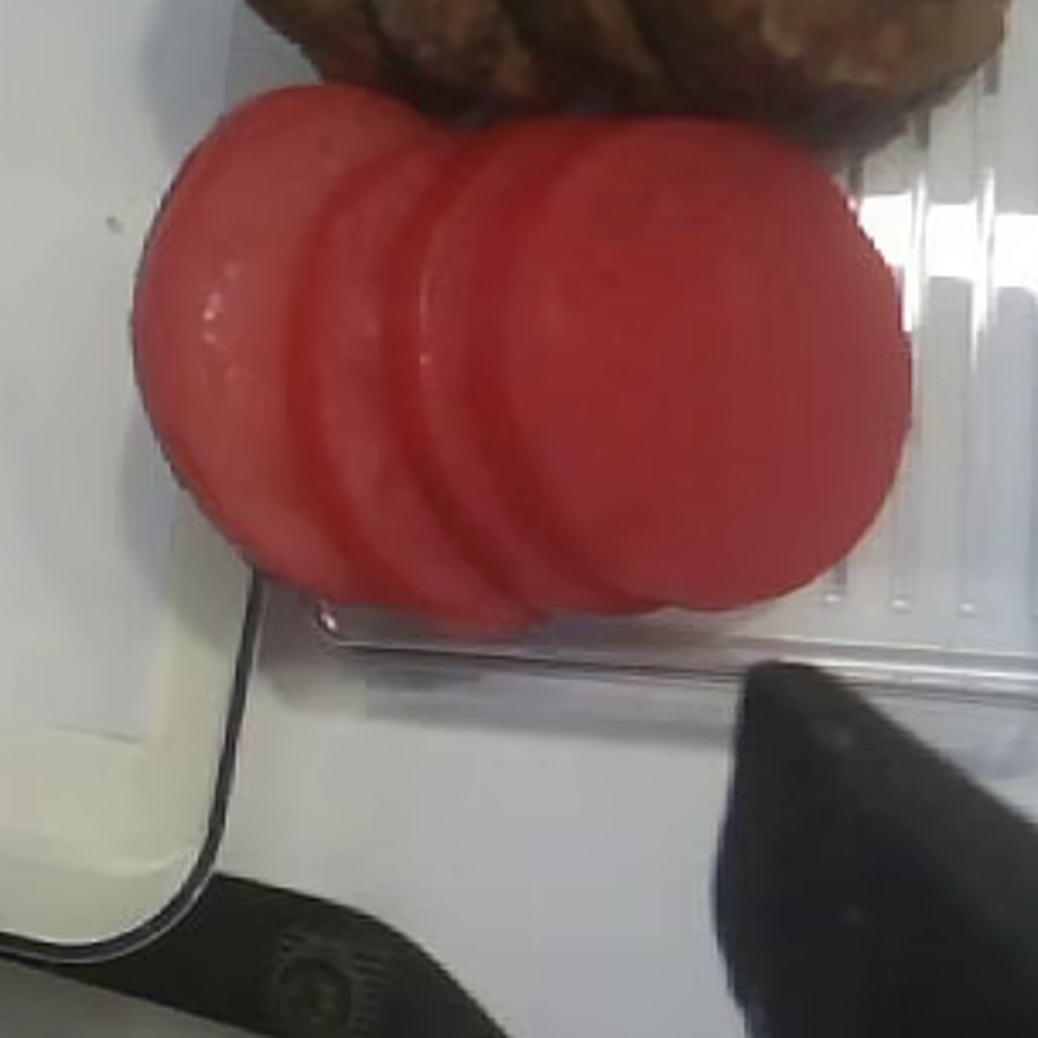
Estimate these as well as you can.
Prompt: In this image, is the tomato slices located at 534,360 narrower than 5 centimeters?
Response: No

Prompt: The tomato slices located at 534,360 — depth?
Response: 9.8 inches or so.

